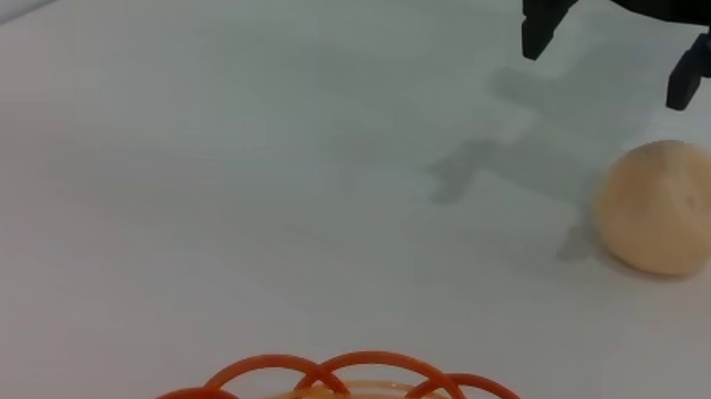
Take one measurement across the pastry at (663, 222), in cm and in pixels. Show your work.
True size ≈ 6.2 cm
Edges: (663, 140), (663, 275)
Size in the image = 275 - 140 = 135 px
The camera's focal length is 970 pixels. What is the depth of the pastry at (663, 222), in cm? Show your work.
Depth = focal length × true size / size in the image = 970 × 6.2 / 135 = 44.5 cm
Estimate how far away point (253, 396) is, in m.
0.340
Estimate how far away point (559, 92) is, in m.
0.612
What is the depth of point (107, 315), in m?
0.367
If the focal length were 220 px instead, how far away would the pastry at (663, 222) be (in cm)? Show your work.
Depth = focal length × true size / size in the image = 220 × 6.2 / 135 = 10.1 cm
